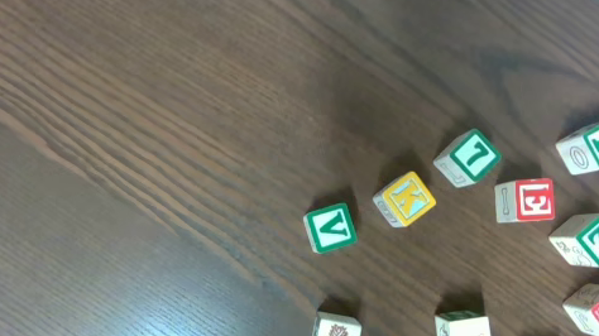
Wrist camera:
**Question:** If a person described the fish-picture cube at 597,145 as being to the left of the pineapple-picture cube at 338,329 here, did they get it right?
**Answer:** no

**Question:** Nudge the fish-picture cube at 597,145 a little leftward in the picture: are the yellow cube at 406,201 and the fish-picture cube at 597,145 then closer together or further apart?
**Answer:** closer together

